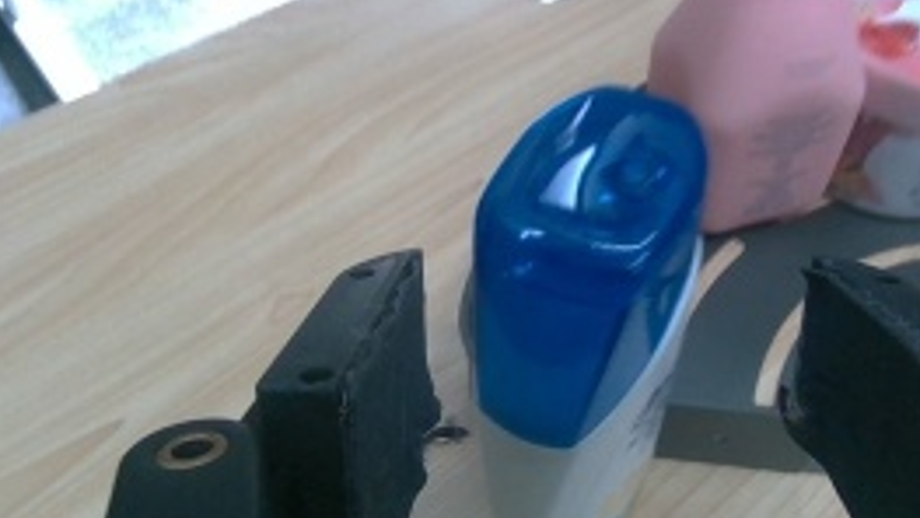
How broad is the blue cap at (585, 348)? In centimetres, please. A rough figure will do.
Roughly 4 centimetres

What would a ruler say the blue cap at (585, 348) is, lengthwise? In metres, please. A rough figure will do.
Roughly 0.06 metres

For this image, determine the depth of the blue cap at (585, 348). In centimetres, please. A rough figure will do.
Roughly 12 centimetres

